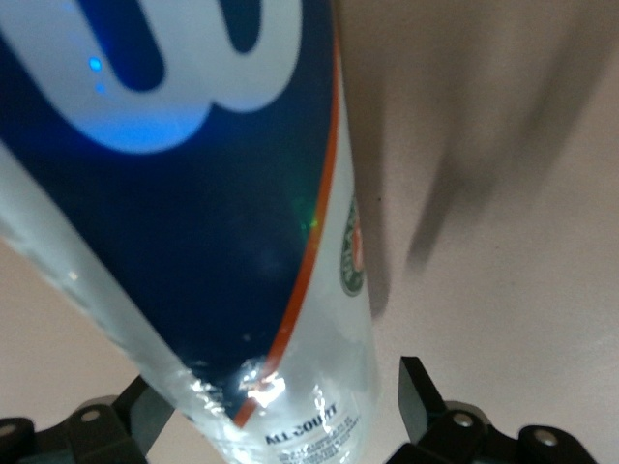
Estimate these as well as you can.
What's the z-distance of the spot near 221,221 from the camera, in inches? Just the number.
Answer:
2.7
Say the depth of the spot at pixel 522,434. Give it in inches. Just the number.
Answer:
3.8
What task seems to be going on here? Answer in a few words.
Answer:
Picking up or handling a packaged item
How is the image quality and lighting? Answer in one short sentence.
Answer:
The photo is somewhat soft and grainy, with bright glare on the shiny plastic and shadows on the surface behind it.
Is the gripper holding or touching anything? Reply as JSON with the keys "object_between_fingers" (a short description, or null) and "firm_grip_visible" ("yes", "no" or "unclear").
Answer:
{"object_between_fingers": "shiny plastic package with a blue, white and orange design", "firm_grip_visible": "unclear"}
